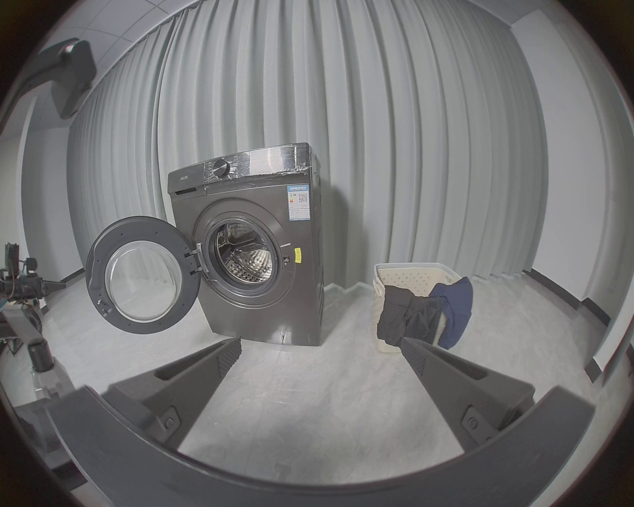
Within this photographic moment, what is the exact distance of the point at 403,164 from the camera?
0.93m

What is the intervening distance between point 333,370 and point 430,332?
0.42m

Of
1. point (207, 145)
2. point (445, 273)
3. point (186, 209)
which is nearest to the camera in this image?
point (186, 209)

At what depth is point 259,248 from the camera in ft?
3.04

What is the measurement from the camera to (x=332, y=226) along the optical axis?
1.14 metres

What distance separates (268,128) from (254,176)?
0.69 metres

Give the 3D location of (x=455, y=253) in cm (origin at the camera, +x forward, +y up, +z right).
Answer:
(105.1, -0.3, 100.3)

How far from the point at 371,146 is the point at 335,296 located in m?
1.00

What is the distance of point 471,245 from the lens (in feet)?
3.49

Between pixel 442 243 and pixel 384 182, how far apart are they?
649 millimetres

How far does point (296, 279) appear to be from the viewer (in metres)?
0.62

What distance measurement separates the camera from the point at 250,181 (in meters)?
0.51

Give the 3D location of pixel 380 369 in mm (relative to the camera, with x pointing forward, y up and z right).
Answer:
(616, -492, 267)

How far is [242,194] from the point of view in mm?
527

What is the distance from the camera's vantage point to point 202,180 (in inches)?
20.16

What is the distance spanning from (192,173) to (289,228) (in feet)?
1.40

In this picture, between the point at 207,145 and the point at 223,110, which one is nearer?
the point at 223,110

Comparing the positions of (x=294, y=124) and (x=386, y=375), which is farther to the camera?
(x=294, y=124)

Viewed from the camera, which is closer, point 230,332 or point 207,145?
point 230,332

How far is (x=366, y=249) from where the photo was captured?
1.18 metres

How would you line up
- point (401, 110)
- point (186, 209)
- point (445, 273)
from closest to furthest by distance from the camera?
point (186, 209) < point (445, 273) < point (401, 110)

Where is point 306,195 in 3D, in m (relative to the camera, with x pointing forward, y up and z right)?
(0.513, 0.176, -0.032)

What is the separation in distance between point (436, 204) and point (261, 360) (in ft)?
4.41
